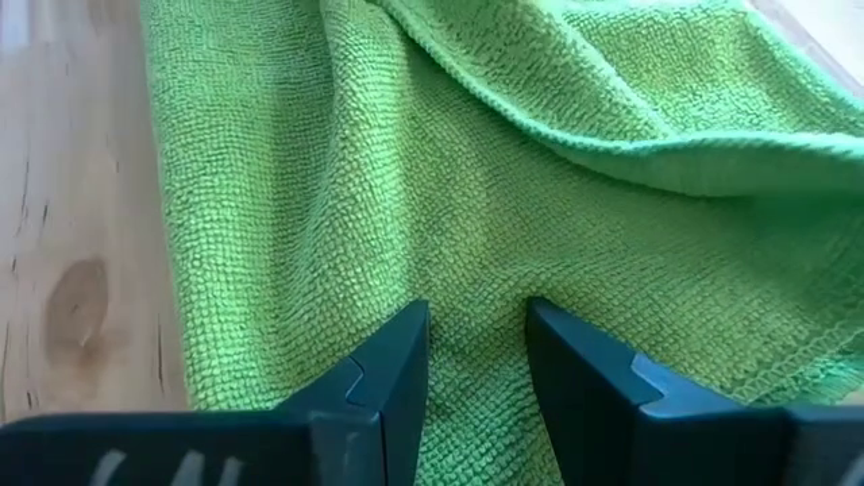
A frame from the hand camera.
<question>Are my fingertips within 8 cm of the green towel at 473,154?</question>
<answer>yes</answer>
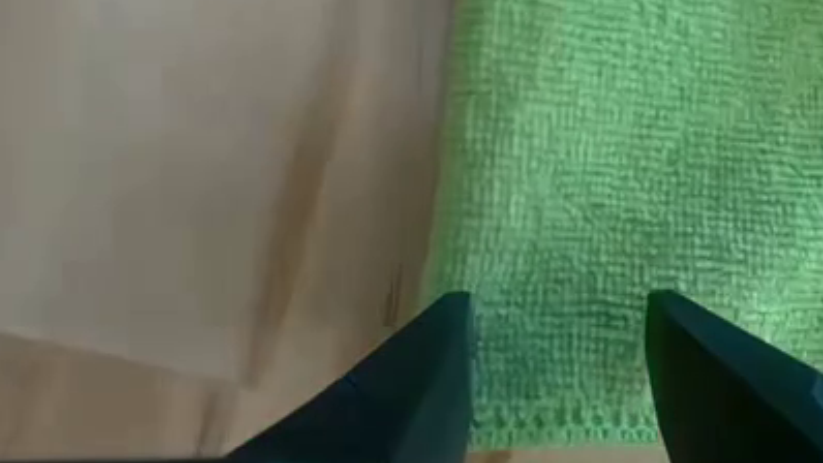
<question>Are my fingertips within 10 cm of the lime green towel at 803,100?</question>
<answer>yes</answer>
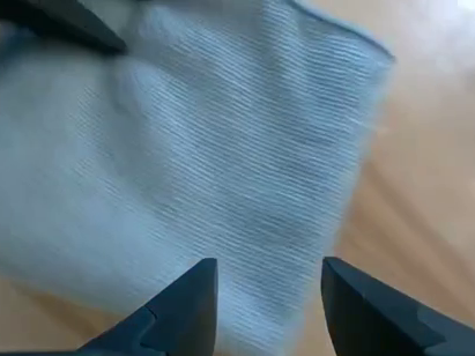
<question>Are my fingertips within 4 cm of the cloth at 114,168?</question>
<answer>no</answer>
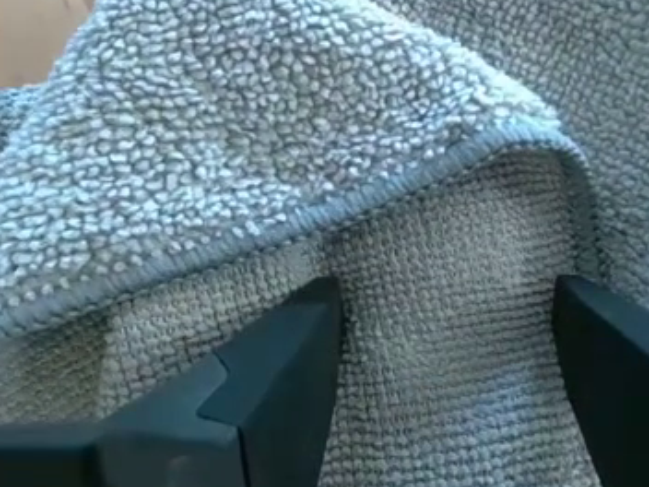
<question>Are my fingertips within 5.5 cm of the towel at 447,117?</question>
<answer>yes</answer>
